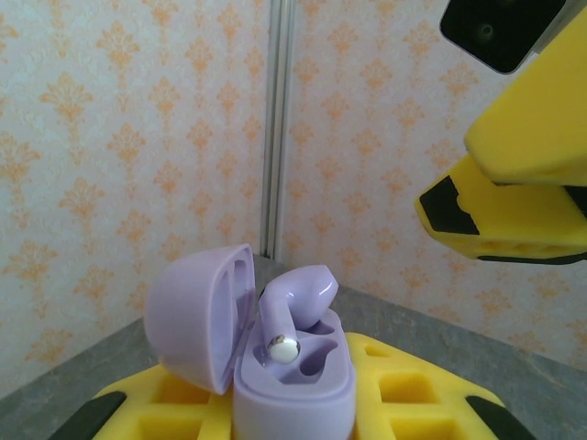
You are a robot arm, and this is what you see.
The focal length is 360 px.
Distance of the open purple charging case at (292, 390) from the lens?
53 millimeters.

In terms of depth, which comes first from the camera: the spot at pixel (273, 66) or the spot at pixel (570, 161)?
The spot at pixel (570, 161).

I'd like the distance from the camera to the spot at pixel (407, 112).
639 millimeters.

What distance is the purple earbud at (298, 295) from the camera at?
81 millimeters.

How far is the spot at pixel (460, 286) from me, looking through this camera?
674 millimeters.

Hey, which is nearer the camera, the spot at pixel (381, 39) or the spot at pixel (515, 140)?
The spot at pixel (515, 140).

Checking: how far is the spot at pixel (57, 137) from my camera right now?
419 millimeters.

